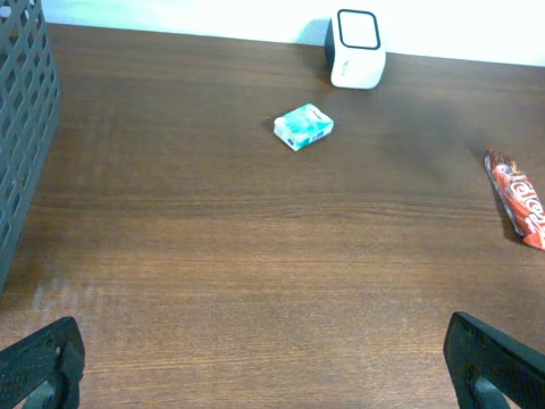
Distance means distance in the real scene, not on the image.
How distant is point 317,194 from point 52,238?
0.318m

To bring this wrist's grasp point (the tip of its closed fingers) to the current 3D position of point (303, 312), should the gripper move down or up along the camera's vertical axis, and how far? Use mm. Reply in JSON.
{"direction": "down", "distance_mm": 80}

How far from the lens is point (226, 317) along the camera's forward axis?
37.3 centimetres

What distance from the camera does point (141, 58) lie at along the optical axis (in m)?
0.621

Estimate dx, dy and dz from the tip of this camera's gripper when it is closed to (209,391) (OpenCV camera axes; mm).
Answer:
(-54, 135, 234)

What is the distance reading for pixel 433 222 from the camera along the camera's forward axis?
0.493m

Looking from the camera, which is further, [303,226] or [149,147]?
[149,147]

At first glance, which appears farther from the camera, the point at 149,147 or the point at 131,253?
the point at 149,147

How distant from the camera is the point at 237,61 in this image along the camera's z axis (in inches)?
25.82

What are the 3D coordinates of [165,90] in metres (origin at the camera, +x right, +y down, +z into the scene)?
(-0.170, -0.180, 0.578)

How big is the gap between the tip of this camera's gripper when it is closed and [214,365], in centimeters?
27.9

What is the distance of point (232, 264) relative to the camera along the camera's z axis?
16.17 inches

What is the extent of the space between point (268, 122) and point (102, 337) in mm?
372

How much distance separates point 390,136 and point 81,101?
47.4 centimetres

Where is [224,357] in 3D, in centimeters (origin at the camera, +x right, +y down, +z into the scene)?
(-4.6, 14.6, 35.0)

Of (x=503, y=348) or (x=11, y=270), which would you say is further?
(x=11, y=270)

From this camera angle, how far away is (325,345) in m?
0.371

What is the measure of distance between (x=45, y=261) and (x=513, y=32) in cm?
91.6

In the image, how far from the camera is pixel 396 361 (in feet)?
1.221

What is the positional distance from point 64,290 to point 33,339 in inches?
12.90

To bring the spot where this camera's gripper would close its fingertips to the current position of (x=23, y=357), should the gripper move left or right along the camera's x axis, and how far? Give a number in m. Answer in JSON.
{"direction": "left", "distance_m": 0.050}

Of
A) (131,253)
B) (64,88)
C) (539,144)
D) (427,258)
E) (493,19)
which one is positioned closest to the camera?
(131,253)

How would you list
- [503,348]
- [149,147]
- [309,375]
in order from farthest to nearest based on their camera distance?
[149,147], [309,375], [503,348]

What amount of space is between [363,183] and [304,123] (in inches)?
4.81

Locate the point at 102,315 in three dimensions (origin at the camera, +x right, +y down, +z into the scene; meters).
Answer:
(-0.166, 0.108, 0.355)

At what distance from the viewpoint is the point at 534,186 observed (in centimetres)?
56.8

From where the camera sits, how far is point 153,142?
50.6cm
